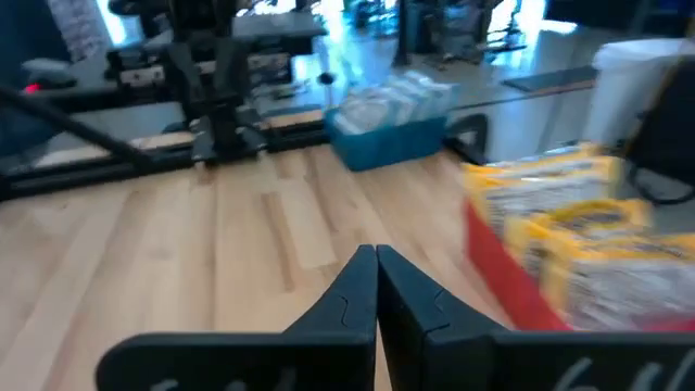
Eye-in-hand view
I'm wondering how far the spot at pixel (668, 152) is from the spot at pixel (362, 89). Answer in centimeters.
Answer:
~209.6 centimeters.
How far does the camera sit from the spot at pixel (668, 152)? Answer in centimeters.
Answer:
~184.5 centimeters.
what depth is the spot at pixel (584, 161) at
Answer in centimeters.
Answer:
~32.7 centimeters.
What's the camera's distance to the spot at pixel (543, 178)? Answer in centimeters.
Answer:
~31.3 centimeters.
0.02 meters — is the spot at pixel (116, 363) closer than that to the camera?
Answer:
No.
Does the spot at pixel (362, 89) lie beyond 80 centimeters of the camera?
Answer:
No.
